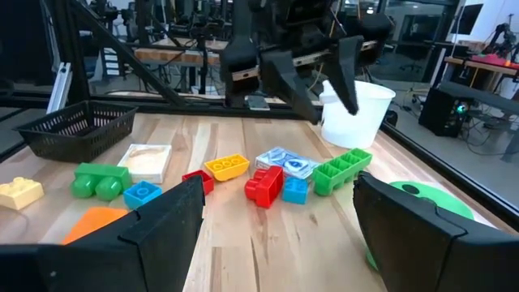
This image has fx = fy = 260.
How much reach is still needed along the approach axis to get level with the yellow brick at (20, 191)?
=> Approx. 17.3cm
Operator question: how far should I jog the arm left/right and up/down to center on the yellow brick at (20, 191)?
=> 29.3cm left, 10.8cm down
